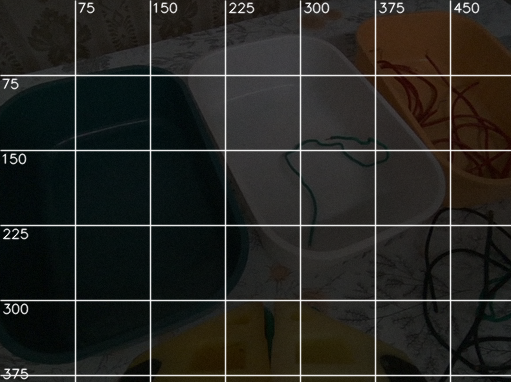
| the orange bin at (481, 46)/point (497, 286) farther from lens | the orange bin at (481, 46) |
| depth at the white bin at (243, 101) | 39 cm |
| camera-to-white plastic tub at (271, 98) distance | 40 cm |
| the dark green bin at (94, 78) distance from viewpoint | 32 cm |
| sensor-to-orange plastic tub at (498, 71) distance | 38 cm |
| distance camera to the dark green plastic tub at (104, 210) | 31 cm |
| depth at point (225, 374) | 6 cm |
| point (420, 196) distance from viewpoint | 28 cm |
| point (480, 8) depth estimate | 54 cm |
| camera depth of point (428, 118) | 39 cm |
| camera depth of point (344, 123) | 37 cm |
